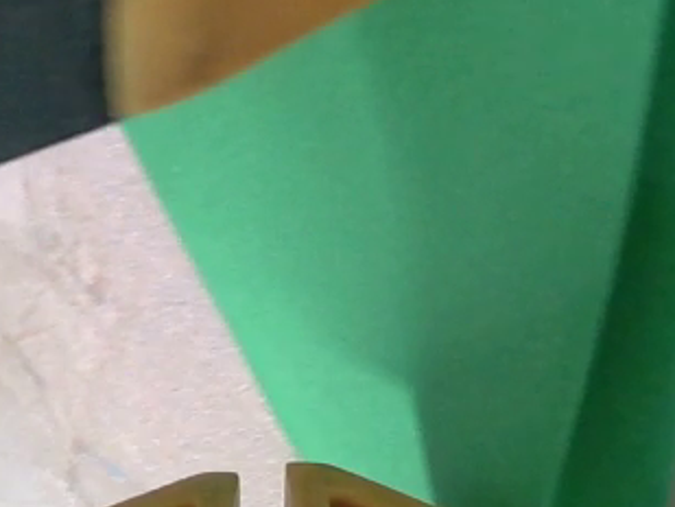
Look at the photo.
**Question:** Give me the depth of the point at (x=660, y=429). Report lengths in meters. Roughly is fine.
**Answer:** 0.09m

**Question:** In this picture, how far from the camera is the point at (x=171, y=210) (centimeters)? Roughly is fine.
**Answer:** 14cm

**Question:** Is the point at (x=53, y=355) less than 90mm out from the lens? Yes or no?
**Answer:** no

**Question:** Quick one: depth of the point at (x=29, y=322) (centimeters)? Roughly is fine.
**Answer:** 18cm

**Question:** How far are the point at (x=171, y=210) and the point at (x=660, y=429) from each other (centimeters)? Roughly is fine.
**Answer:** 8cm

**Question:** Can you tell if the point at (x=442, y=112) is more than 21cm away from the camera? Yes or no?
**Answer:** no

